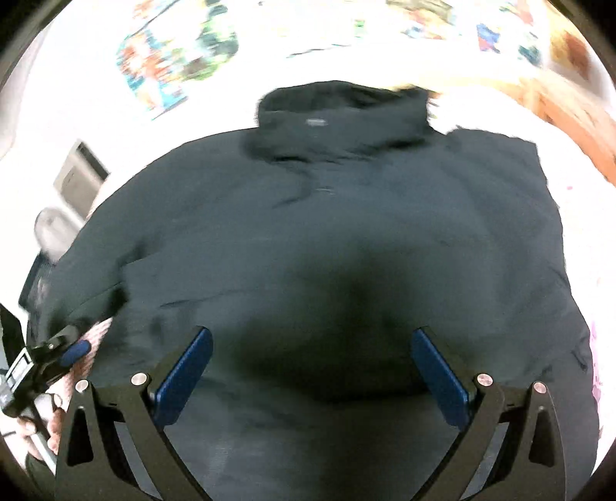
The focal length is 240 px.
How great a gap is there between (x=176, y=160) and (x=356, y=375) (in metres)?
0.36

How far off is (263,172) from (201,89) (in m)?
0.60

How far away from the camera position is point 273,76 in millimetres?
534

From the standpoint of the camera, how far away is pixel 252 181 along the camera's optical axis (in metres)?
0.28

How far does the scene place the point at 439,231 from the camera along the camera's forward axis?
17.7 centimetres

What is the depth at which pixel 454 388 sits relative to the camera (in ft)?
0.21

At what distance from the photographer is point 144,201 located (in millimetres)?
275

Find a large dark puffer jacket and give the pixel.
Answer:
(347, 231)

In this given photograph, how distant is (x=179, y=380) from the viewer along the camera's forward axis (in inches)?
2.88

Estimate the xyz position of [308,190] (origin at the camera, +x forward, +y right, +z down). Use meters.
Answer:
(0.265, -0.002, -0.079)

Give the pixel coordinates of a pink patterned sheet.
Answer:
(595, 347)

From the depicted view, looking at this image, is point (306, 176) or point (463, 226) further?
point (306, 176)

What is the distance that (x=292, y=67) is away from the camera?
1.663ft

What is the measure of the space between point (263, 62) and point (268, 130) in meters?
0.46

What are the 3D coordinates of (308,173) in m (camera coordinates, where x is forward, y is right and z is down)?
(0.291, -0.001, -0.110)

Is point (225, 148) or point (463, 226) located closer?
point (463, 226)

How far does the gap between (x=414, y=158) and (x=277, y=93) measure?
19.6 cm

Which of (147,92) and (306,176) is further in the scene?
(147,92)

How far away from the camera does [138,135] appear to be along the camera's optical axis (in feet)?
2.35
